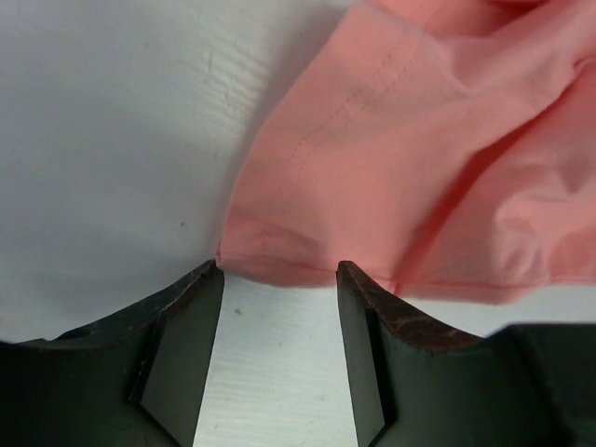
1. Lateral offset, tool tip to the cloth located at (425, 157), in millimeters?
Right: 61 mm.
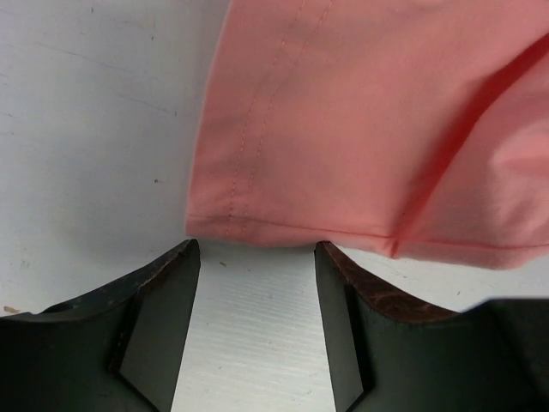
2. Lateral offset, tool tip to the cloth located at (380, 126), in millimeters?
Right: 49 mm.
